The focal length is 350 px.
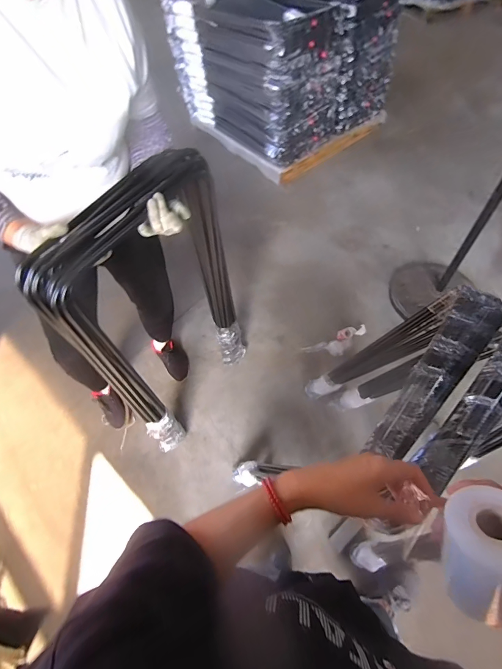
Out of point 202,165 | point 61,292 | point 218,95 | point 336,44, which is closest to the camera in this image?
point 61,292

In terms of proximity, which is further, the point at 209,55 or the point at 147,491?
the point at 209,55

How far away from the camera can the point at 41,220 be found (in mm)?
718

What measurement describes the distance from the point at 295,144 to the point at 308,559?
2120 millimetres

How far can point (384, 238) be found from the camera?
6.453ft

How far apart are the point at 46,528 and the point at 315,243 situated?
5.648 feet

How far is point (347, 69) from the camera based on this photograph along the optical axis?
2.011m

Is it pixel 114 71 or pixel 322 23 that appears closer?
pixel 114 71

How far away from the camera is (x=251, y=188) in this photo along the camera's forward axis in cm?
208.8

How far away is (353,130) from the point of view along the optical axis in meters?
2.345

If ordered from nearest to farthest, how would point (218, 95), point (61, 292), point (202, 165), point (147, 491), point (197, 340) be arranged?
1. point (61, 292)
2. point (202, 165)
3. point (147, 491)
4. point (197, 340)
5. point (218, 95)

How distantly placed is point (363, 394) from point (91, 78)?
43.19 inches

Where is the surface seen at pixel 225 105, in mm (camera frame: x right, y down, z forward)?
(-160, -1440, 2194)

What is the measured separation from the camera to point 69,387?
143.4cm

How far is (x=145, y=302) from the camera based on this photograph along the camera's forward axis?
1.255 meters

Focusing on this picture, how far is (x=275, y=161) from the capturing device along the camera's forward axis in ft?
6.923

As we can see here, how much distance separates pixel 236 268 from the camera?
180.2cm

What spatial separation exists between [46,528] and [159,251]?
1.058m

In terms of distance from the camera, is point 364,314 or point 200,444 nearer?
point 200,444

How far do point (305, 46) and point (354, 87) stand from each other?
1.858ft

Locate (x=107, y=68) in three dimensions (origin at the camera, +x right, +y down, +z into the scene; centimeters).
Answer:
(-25.4, -47.3, 61.8)

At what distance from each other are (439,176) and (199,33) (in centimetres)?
162.6

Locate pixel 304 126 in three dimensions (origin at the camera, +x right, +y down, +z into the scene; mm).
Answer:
(312, -1215, 2036)
